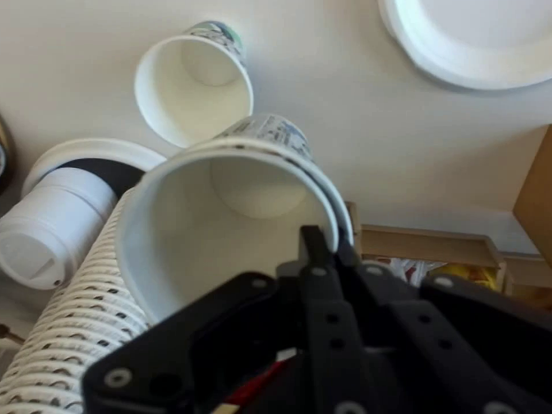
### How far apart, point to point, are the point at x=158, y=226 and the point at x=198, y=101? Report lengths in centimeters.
23.9

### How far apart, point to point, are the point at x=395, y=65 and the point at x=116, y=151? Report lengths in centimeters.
29.1

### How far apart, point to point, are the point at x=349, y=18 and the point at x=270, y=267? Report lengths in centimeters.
26.5

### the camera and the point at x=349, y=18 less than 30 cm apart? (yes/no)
No

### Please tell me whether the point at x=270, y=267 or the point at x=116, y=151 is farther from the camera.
point at x=116, y=151

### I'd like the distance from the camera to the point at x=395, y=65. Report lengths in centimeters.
40.4

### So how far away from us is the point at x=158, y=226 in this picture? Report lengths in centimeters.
19.0

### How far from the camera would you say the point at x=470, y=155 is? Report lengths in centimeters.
45.9

